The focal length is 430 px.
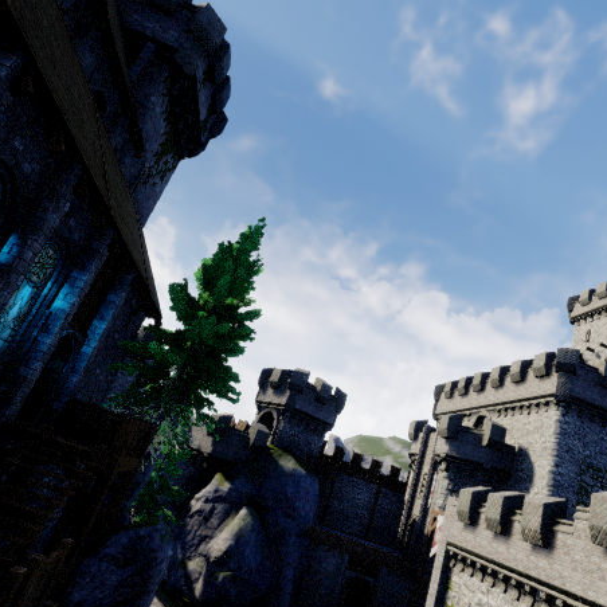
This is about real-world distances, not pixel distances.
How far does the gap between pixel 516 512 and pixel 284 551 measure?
663 inches

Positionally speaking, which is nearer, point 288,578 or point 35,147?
point 35,147

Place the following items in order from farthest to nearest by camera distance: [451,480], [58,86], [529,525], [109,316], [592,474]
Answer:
[451,480], [592,474], [529,525], [109,316], [58,86]

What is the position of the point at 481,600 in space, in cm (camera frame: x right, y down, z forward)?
(927, 1547, 2117)

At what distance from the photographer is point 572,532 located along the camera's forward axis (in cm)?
1685

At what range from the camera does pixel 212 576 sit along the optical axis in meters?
27.0

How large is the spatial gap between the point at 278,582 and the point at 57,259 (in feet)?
88.3

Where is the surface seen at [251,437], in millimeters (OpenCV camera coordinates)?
(-4087, 10953, 34629)

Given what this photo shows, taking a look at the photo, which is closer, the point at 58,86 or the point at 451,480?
the point at 58,86

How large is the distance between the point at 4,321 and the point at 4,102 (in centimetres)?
516

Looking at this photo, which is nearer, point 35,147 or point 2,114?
point 2,114

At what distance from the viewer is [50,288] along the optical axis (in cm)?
1152

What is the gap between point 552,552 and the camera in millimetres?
17468

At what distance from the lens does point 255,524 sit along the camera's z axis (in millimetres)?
29550

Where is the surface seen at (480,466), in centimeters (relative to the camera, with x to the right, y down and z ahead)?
(1380, 1275, 3220)

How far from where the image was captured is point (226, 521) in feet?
98.3

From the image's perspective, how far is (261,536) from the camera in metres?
29.4

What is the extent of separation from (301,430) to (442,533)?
15.2m

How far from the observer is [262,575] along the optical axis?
27.8 m

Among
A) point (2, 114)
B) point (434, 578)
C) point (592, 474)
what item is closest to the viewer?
point (2, 114)

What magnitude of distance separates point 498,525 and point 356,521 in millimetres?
20778

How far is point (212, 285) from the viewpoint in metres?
19.6

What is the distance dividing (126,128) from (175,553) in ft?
86.6
